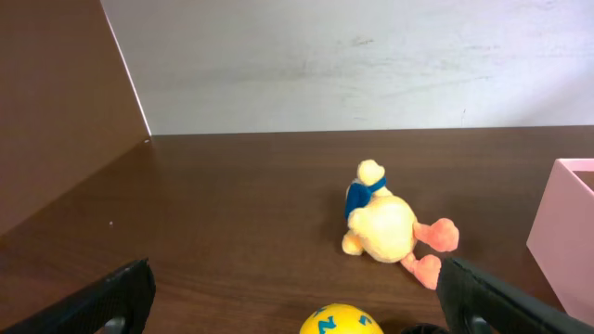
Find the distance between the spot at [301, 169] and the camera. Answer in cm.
51.3
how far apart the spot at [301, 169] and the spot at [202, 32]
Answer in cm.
34.4
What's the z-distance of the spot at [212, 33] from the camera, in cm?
59.3
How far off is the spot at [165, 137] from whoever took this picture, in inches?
28.8
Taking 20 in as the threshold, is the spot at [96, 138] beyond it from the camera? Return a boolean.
true
